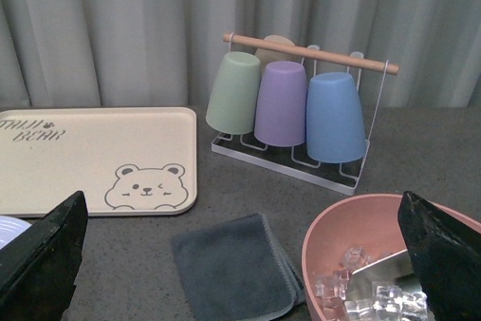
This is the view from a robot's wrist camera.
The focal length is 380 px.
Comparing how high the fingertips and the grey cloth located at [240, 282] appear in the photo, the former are higher.
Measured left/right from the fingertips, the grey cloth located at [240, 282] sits 3.0 cm right.
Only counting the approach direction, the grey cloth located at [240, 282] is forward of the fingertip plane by 18.7 cm.
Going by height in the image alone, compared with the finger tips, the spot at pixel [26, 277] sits lower.
